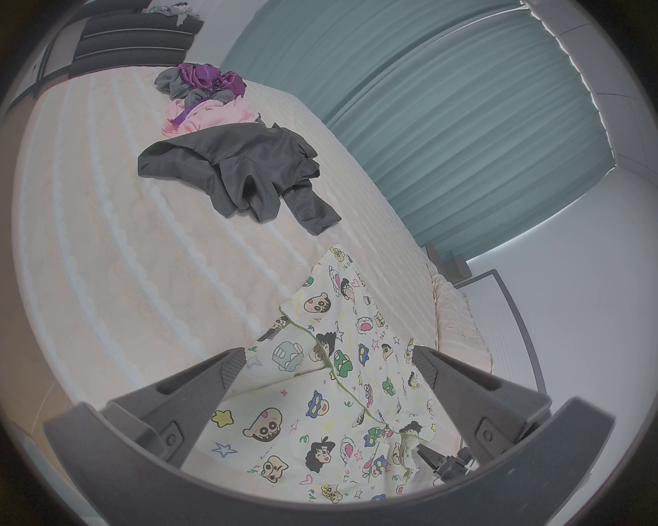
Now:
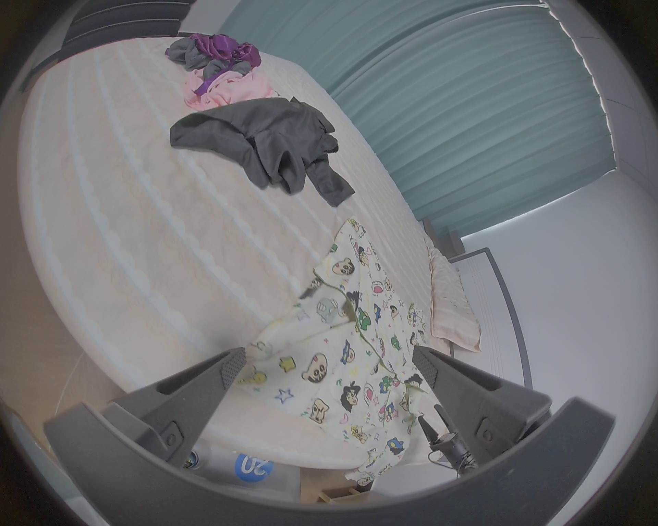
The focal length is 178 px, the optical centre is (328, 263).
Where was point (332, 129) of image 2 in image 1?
[314, 154]
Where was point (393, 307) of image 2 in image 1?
[385, 346]
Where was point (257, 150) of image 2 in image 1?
[221, 177]
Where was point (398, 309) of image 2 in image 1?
[392, 347]
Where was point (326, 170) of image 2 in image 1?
[308, 196]
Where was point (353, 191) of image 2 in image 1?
[339, 218]
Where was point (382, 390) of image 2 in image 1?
[368, 444]
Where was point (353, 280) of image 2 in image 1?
[327, 319]
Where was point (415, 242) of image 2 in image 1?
[416, 269]
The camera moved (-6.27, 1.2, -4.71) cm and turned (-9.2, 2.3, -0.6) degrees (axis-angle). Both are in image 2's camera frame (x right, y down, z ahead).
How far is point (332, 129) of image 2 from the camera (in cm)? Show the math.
Same point in image 1: (314, 154)
Lens distortion: too large to triangulate
Estimated depth ≈ 42.0 cm
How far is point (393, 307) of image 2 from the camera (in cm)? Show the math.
Same point in image 1: (385, 346)
Lens distortion: too large to triangulate
Estimated depth ≈ 48.9 cm
